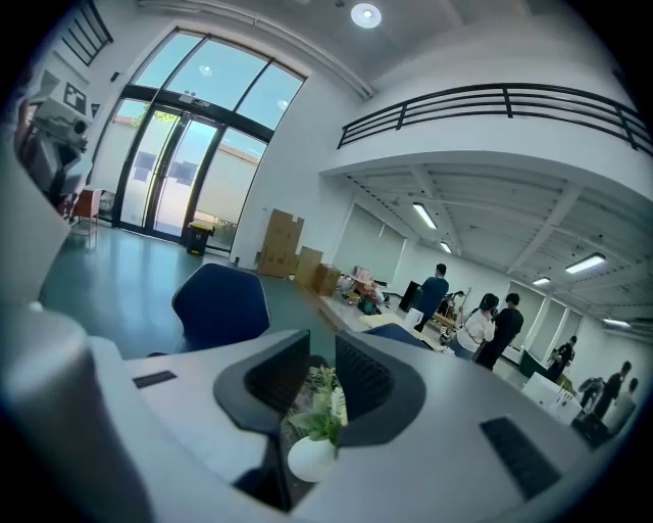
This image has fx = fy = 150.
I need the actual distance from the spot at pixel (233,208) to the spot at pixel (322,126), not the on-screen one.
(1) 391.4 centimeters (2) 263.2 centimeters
(2) 263.2 centimeters
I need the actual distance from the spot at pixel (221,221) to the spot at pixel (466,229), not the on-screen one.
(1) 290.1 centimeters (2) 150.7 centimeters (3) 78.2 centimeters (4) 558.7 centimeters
(4) 558.7 centimeters
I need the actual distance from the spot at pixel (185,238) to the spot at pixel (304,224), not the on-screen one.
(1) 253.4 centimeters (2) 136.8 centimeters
(1) 253.4 centimeters
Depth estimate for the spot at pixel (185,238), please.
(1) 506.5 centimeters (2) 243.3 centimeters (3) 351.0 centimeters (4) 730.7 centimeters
(2) 243.3 centimeters
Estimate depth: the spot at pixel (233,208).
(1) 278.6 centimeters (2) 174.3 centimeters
(1) 278.6 centimeters
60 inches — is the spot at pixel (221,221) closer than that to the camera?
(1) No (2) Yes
(1) No
